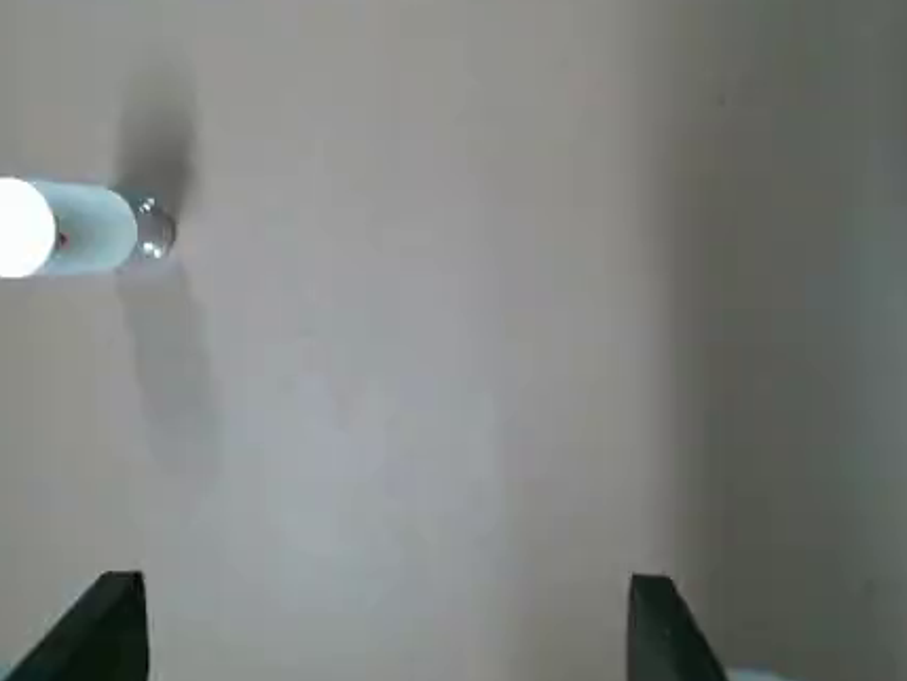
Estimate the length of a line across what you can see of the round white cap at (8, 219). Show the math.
Real size ≈ 5.9 cm
Edges: (8, 178), (8, 278)
Size in pixels = 278 − 178 = 100 px
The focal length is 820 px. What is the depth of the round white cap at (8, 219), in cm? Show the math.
Distance = focal length × real size / size in pixels = 820 × 5.9 / 100 = 48.4 cm
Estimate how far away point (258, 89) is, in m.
0.640
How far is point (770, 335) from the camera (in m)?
0.629
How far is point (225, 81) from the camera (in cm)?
64.1
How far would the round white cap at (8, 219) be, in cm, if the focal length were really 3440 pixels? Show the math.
Distance = focal length × real size / size in pixels = 3440 × 5.9 / 100 = 203.0 cm
